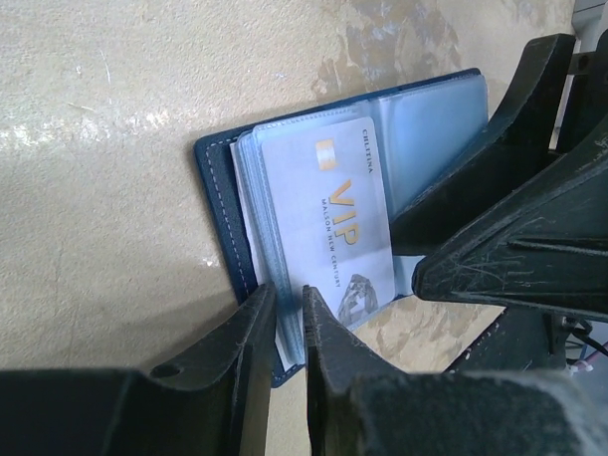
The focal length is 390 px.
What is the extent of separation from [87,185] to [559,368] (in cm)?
45.7

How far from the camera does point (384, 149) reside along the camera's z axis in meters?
0.17

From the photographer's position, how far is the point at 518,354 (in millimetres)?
323

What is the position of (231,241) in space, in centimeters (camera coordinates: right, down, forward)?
(-2.6, 0.5, 13.7)

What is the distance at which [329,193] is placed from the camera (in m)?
0.15

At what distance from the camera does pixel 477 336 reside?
0.919 feet

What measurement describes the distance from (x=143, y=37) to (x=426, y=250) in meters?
0.14

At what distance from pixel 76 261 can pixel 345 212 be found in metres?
0.10

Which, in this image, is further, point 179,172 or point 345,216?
point 345,216

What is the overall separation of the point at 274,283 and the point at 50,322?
70 millimetres

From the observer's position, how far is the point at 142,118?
0.391 ft

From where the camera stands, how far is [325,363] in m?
0.08

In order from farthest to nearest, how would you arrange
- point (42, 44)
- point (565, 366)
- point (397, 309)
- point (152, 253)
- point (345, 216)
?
1. point (565, 366)
2. point (397, 309)
3. point (345, 216)
4. point (152, 253)
5. point (42, 44)

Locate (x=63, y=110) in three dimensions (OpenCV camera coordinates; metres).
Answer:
(-0.066, -0.032, 0.106)

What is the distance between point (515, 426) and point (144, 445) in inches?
1.32

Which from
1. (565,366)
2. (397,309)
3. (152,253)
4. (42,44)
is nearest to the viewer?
(42,44)

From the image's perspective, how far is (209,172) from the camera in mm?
130

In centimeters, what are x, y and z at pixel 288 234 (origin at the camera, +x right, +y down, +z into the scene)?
(-0.6, 0.2, 14.4)

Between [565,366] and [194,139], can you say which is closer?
[194,139]

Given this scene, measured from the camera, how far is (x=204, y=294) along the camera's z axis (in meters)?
0.14

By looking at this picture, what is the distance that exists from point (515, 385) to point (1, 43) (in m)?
0.13

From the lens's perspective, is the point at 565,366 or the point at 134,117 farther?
the point at 565,366

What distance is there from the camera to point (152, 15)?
119mm
